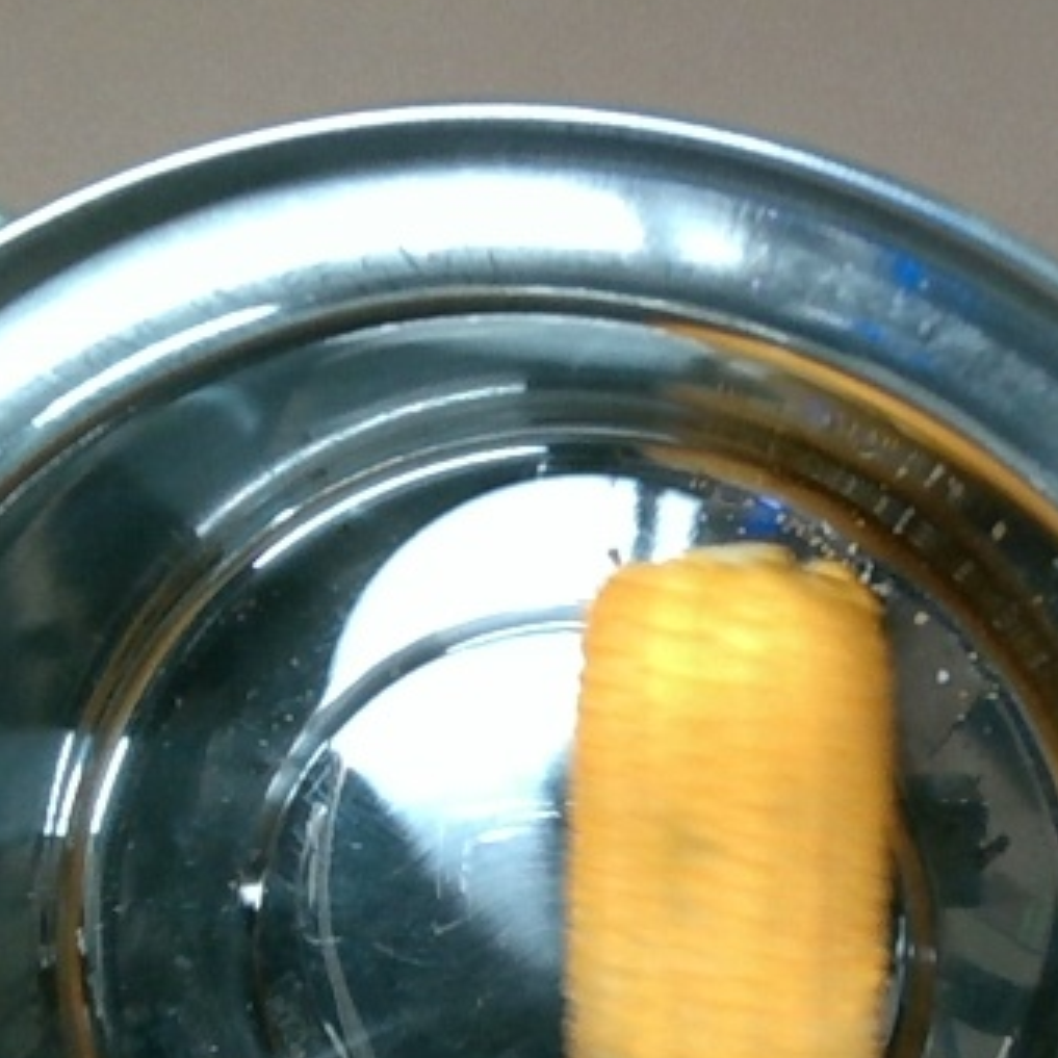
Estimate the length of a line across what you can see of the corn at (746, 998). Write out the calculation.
Real size ~ 4.3 cm
Opposite edges: (568, 993), (877, 1003)
Size in pixels = sqrt((877 - 568)**2 + (1003 - 993)**2) = 309 px
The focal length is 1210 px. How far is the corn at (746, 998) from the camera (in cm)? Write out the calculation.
Distance = focal length * real size / size in pixels = 1210 * 4.3 / 309 = 16.8 cm
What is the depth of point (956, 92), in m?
0.254
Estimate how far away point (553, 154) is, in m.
0.128
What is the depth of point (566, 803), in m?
0.238
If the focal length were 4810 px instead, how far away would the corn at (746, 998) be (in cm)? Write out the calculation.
Distance = focal length * real size / size in pixels = 4810 * 4.3 / 309 = 66.9 cm
